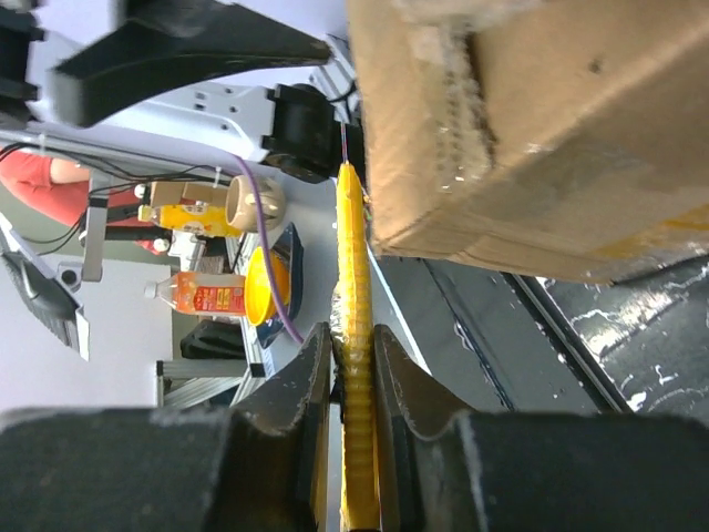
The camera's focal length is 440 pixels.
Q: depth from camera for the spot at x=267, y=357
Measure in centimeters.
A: 78.7 centimeters
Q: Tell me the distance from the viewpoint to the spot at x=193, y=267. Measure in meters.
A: 1.416 meters
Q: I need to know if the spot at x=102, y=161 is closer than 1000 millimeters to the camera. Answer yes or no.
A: yes
